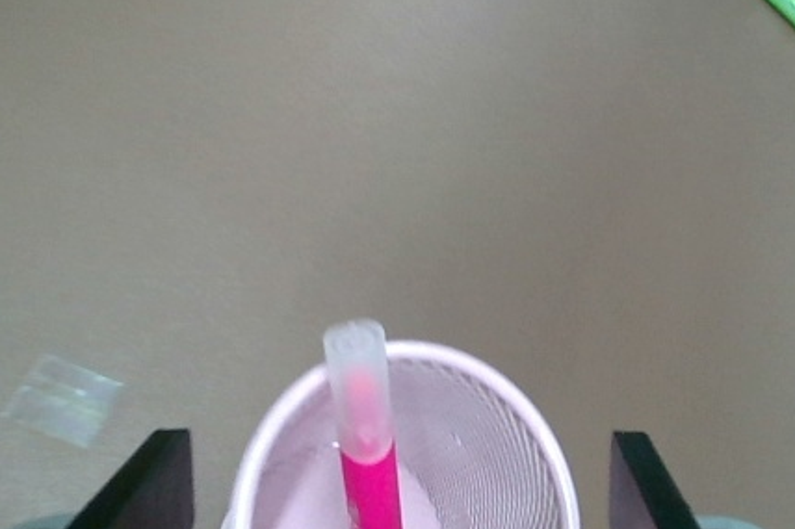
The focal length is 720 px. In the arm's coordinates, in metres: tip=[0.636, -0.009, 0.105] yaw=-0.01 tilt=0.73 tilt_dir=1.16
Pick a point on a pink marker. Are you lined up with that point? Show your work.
Pink marker: at (368, 464)
Going straight down, the gripper lands at: (362, 480)
Gap right in the image ≈ 0.001 m
Gap up in the image ≈ 0.003 m
Image right, in the arm's axes = (cos(yaw), sin(yaw)) = (cos(-0.01), sin(-0.01)) = (1.000, -0.010)
Image up, in the arm's axes = (-sin(yaw), cos(yaw)) = (0.010, 1.000)
Move = gap right × image right + gap up × image up = 0.001 × (1.000, -0.010) + 0.003 × (0.010, 1.000) = (0.001, 0.003) m
New position = tip + move = (0.636, -0.009) + (0.001, 0.003) = (0.637, -0.006) m
Distance to move = √(0.001² + 0.003²) = 0.003 m
Lined up (within 0.02 m)? 0.003 < 0.02, so yes
